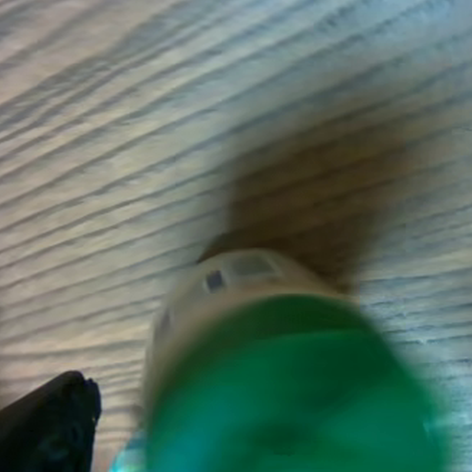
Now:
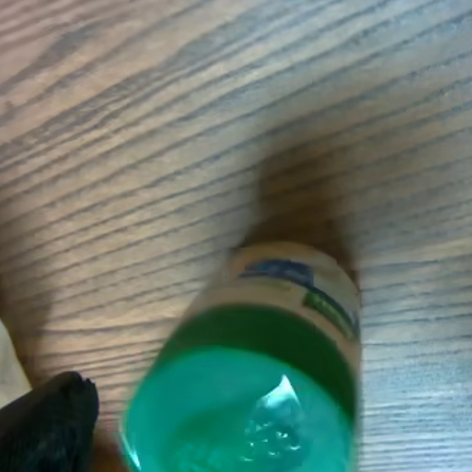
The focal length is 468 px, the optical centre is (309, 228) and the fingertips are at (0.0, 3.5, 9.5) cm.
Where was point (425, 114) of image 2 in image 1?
[413, 107]
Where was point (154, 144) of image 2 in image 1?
[102, 144]
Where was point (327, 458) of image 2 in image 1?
out of view
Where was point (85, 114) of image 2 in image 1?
[22, 109]
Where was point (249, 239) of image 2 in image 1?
[214, 252]
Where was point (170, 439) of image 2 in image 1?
out of view
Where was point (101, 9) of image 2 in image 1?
out of view
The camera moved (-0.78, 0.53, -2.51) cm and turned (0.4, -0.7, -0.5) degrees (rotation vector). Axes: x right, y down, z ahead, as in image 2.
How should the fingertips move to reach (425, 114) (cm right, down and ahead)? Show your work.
In image 1: (413, 107)
Lens distortion: small
With the camera's turn undone = (413, 107) rotated by (-0.4, 0.7, 0.5) degrees = (420, 111)
Parallax in x = 420 - 425 = -5 px, too small to triangulate
Depth by eye ≈ 17.5 cm
Right of the camera = (x - centre x) * depth / focal length = (425 - 309) * 17.5 / 468 = 4.3 cm
Down from the camera = (y - centre y) * depth / focal length = (114 - 228) * 17.5 / 468 = -4.3 cm
From the fingertips = (right, down, depth) - fingertips = (4.3, -4.3, 17.5) - (0.0, 3.5, 9.5) = (4.3, -7.8, 8.0) cm
If I closed now, would that point be between the fingertips? no
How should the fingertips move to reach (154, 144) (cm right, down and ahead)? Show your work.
In image 1: (102, 144)
Lens distortion: small
With the camera's turn undone = (102, 144) rotated by (-0.4, 0.7, 0.5) degrees = (110, 146)
Parallax in x = 110 - 154 = -44 px
Pixels from centre = 110 - 309 = -199 px
Depth = (focal length * move right - pixels from centre * move ahead) / parallax = (468 * (-0.78) - (-199) * (-2.51)) / (-44) = (-365.04 - 499.49) / (-44) = -864.53 / (-44) = 19.6 cm
Right of the camera = (x - centre x) * depth / focal length = (154 - 309) * 19.6 / 468 = -6.5 cm
Down from the camera = (y - centre y) * depth / focal length = (144 - 228) * 19.6 / 468 = -3.5 cm
From the fingertips = (right, down, depth) - fingertips = (-6.5, -3.5, 19.6) - (0.0, 3.5, 9.5) = (-6.5, -7.0, 10.1) cm
If I closed now, would that point be between the fingertips? no
